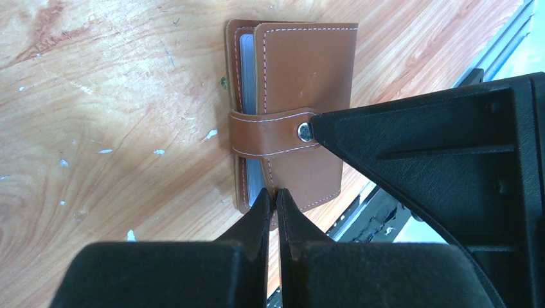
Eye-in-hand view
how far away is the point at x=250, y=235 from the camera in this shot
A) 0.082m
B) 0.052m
A) 0.082m
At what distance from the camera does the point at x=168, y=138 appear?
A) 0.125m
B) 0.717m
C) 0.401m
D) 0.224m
A) 0.125m
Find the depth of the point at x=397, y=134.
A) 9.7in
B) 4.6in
B) 4.6in
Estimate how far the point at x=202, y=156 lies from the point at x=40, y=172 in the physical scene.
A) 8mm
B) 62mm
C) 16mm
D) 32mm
B) 62mm
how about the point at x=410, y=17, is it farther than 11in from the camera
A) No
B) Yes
A) No
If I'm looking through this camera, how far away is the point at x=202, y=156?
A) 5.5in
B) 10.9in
A) 5.5in
